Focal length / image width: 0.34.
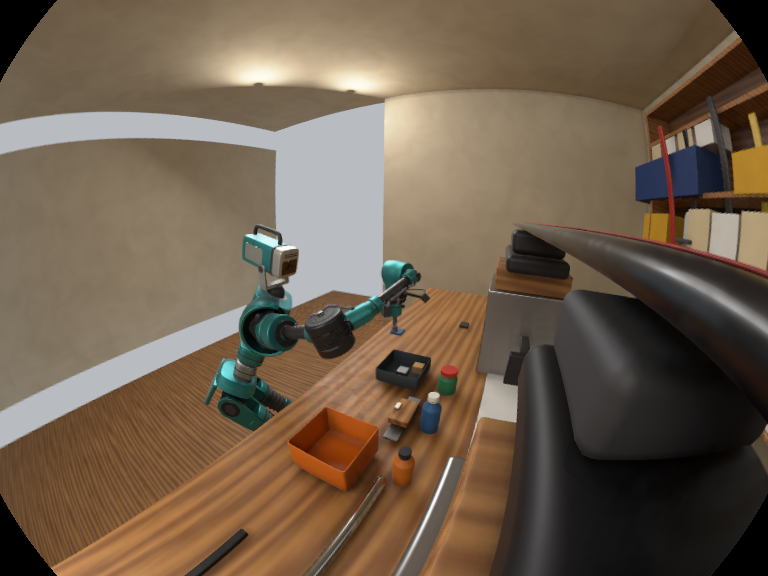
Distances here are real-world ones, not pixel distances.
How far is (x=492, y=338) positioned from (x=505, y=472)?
817 mm

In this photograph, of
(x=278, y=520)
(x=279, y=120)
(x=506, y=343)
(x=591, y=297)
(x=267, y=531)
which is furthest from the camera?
(x=279, y=120)

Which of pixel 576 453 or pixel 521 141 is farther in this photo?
pixel 521 141

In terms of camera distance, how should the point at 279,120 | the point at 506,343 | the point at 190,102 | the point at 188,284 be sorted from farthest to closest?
1. the point at 279,120
2. the point at 188,284
3. the point at 190,102
4. the point at 506,343

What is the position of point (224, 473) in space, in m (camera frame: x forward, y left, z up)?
(0.459, 0.402, -0.468)

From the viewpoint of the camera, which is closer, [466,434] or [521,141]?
[466,434]

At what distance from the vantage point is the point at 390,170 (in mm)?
2985

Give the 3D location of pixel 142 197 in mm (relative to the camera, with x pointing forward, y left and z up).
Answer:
(2091, 2932, 1099)

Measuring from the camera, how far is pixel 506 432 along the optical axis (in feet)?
0.572

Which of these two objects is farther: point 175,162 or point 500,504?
point 175,162

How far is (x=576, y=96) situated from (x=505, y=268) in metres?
2.807

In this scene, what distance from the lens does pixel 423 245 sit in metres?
3.053

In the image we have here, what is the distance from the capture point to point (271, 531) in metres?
0.340

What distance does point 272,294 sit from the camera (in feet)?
2.888

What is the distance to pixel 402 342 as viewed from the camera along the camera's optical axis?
1.212 metres

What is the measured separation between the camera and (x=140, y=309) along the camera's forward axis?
7.471ft

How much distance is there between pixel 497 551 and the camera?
0.072 meters

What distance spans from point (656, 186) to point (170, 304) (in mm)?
5285

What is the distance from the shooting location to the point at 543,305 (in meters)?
0.780

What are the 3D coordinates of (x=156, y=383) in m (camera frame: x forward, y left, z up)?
(1.737, 2.191, -0.920)

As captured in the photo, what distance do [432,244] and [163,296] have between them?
11.570ft

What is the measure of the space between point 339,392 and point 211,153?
3.810 metres

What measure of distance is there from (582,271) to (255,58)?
12.803ft
